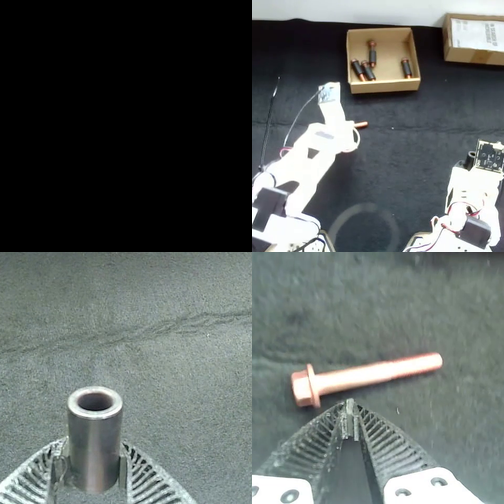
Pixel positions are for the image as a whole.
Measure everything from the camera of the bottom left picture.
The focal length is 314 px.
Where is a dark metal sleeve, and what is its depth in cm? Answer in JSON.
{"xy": [95, 428], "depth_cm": 10.1}
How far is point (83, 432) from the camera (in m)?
0.10
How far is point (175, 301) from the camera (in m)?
0.28
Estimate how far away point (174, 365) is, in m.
0.25
